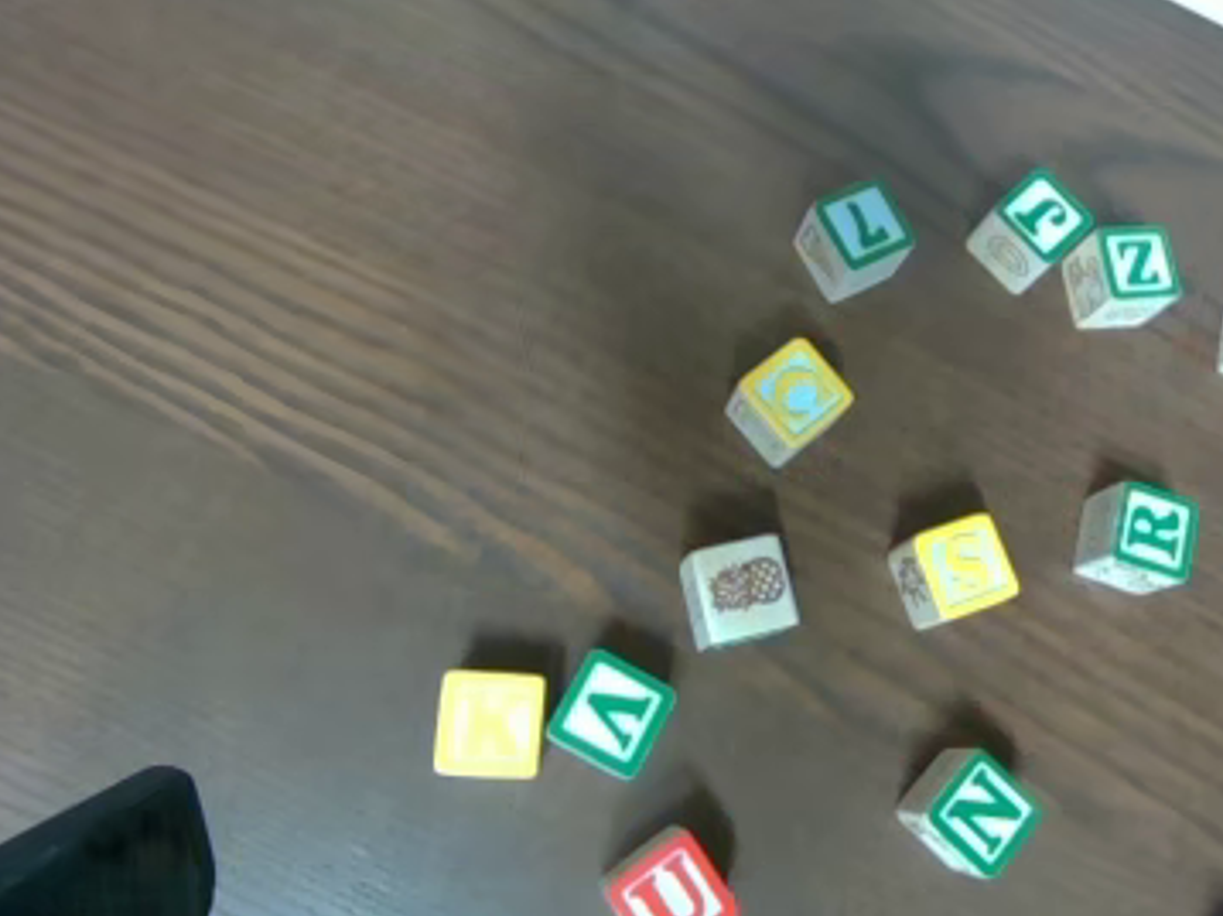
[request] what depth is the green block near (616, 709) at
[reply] About 34.0 centimeters
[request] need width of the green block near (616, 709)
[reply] About 3.0 centimeters
